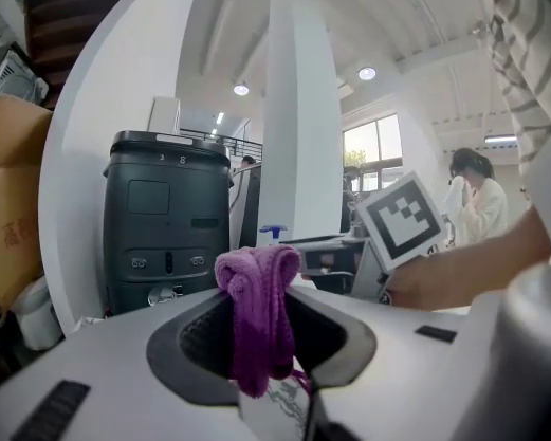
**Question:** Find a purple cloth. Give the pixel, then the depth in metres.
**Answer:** (256, 304), 0.090 m

